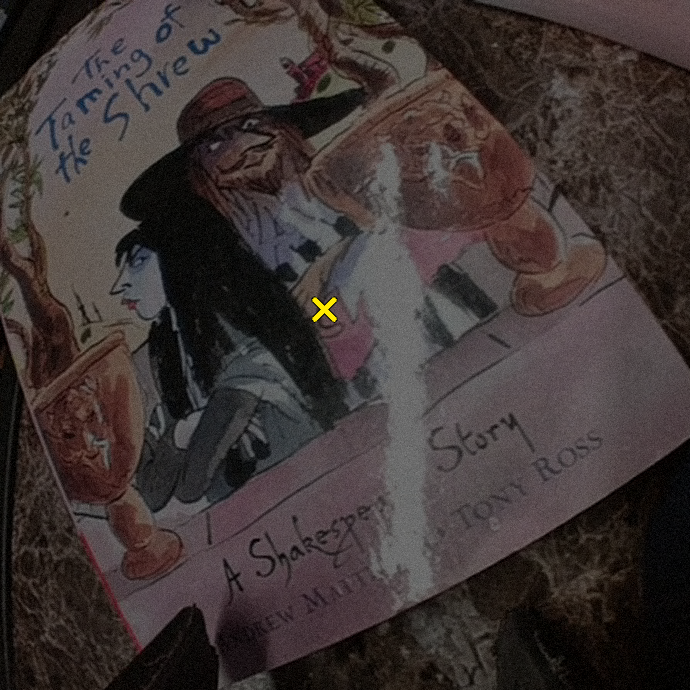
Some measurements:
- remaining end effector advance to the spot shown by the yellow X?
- Around 0.032 meters to go.
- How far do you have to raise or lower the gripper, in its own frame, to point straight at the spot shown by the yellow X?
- 0.055 meters up.
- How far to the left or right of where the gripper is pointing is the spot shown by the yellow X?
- 0.006 meters to the left to line up with the spot shown by the yellow X.
